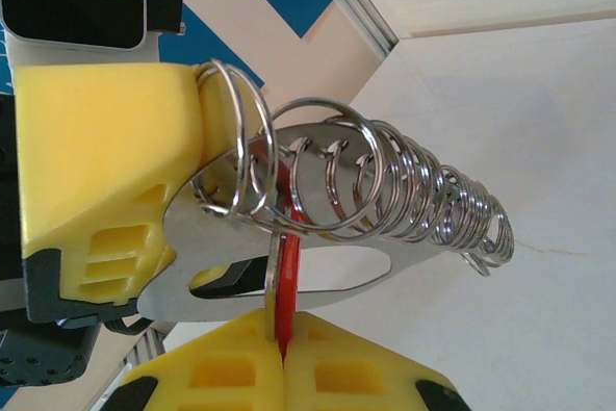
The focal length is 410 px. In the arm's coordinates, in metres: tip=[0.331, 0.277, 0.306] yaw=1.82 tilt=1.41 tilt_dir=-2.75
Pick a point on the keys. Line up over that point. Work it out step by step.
Keys: pixel (284, 280)
Where the gripper would land: (286, 332)
Offset right in the image ≈ 0.013 m
Offset up in the image ≈ -0.001 m
Image right, in the arm's axes = (cos(yaw), sin(yaw)) = (cos(1.82), sin(1.82)) = (-0.247, 0.969)
Image up, in the arm's axes = (-sin(yaw), cos(yaw)) = (-0.969, -0.247)
Move = offset right × image right + offset up × image up = 0.013 × (-0.247, 0.969) + (-0.001) × (-0.969, -0.247) = (-0.002, 0.013) m
Goal = tip + move = (0.331, 0.277) + (-0.002, 0.013) = (0.329, 0.290) m
Distance to move = √((-0.002)² + 0.013²) = 0.013 m
Lined up before the move (within 0.02 m)? 0.013 < 0.02, so yes
